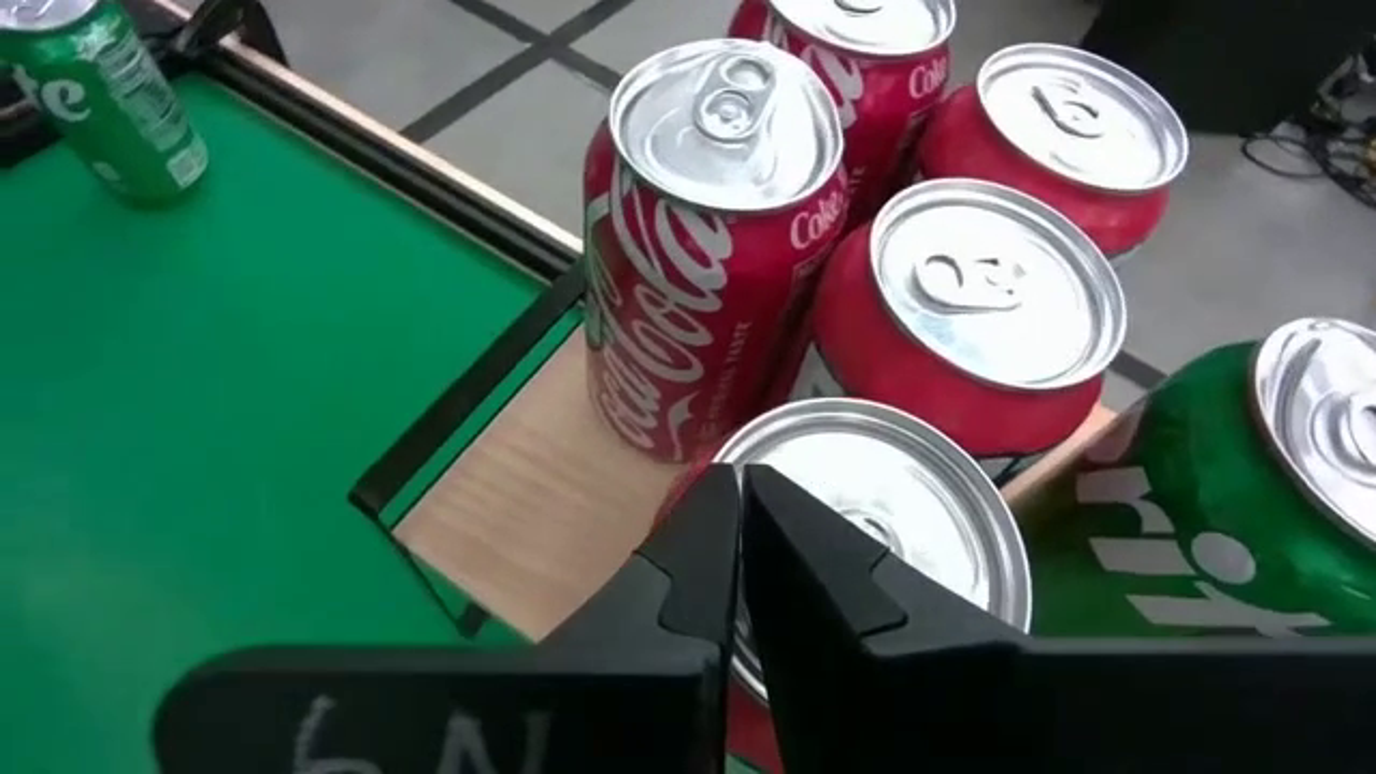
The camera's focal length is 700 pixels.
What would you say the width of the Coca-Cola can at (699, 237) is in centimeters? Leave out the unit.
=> 5.4
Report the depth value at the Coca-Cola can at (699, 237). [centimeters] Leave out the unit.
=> 14.7
